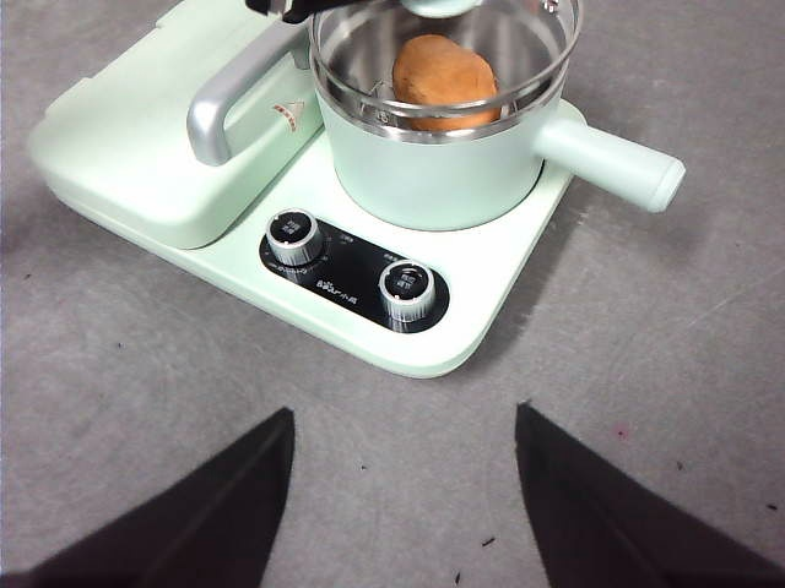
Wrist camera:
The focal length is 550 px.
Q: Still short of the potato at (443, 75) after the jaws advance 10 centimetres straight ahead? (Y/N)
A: Y
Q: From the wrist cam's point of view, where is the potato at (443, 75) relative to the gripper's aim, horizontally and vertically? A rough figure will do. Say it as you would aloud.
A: right: two centimetres, up: seven centimetres
